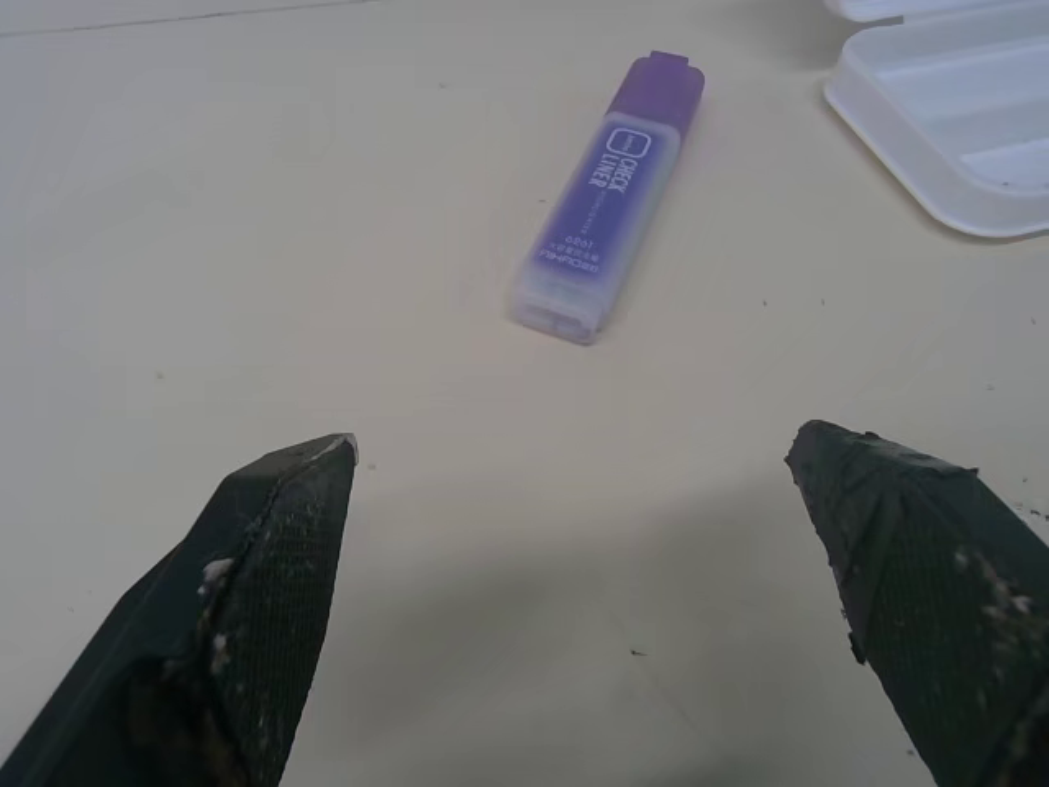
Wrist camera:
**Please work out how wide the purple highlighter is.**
roughly 25 millimetres

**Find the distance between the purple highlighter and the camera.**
roughly 176 millimetres

